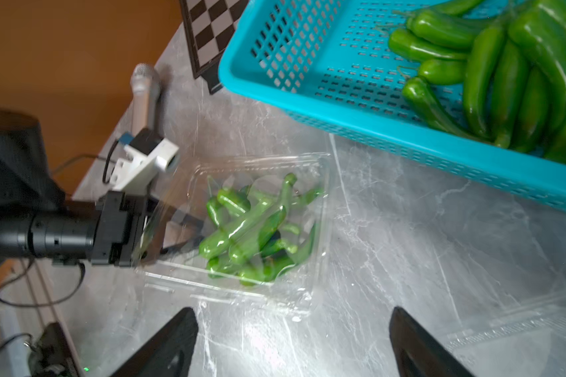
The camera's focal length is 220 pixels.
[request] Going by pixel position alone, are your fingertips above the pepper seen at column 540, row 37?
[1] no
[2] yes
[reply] [1] no
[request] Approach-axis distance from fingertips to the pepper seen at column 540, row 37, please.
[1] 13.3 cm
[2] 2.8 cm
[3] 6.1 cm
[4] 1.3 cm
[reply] [1] 13.3 cm
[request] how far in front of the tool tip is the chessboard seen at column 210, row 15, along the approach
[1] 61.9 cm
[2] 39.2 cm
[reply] [2] 39.2 cm
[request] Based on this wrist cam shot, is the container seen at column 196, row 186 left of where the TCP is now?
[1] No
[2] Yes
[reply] [2] Yes
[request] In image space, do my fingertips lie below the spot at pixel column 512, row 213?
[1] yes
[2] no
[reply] [1] yes
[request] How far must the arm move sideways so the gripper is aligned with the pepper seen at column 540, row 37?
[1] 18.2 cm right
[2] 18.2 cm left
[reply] [1] 18.2 cm right
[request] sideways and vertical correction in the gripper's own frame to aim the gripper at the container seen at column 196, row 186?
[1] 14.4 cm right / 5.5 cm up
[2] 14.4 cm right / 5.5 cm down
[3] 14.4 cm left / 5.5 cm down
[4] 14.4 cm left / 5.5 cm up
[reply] [3] 14.4 cm left / 5.5 cm down
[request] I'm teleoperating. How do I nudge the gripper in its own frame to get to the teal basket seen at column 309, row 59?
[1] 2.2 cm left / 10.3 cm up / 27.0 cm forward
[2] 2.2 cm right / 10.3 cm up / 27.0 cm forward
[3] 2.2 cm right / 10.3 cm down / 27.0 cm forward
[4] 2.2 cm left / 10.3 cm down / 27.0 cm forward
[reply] [2] 2.2 cm right / 10.3 cm up / 27.0 cm forward
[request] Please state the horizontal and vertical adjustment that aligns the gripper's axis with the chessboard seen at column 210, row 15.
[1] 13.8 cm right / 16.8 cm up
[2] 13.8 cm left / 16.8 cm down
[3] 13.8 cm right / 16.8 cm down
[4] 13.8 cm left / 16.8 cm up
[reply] [4] 13.8 cm left / 16.8 cm up
